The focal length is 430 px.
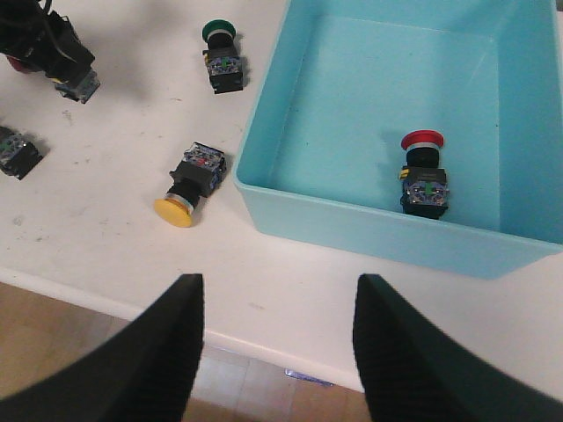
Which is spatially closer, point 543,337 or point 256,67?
point 543,337

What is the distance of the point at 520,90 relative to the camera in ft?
1.371

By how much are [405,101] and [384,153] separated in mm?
72

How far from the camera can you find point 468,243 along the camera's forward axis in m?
0.314

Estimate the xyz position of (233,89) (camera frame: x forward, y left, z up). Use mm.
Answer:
(488, 51, 126)

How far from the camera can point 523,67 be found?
422 millimetres

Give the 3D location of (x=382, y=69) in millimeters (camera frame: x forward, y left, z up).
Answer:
(494, -117, 150)

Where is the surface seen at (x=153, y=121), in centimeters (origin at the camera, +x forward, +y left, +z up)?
(47.1, 13.6, 8.6)

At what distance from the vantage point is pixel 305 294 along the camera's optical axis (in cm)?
38.5

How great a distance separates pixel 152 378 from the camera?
0.073 metres

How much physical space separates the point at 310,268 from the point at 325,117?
0.548ft

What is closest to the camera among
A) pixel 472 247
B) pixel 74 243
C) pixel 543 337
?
pixel 472 247

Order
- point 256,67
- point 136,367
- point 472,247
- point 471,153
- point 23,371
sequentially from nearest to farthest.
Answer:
1. point 136,367
2. point 472,247
3. point 471,153
4. point 256,67
5. point 23,371

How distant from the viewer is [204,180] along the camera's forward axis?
403mm

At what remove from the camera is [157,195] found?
42.9 centimetres

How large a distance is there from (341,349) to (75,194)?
0.954 ft

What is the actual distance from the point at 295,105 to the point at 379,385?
1.317ft

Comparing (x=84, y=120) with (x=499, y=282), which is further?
(x=84, y=120)

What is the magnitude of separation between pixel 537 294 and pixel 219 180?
30.6 cm

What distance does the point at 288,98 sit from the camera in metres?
0.461

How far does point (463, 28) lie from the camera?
1.668 ft

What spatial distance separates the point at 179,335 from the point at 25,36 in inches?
16.41

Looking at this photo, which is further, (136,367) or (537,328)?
(537,328)
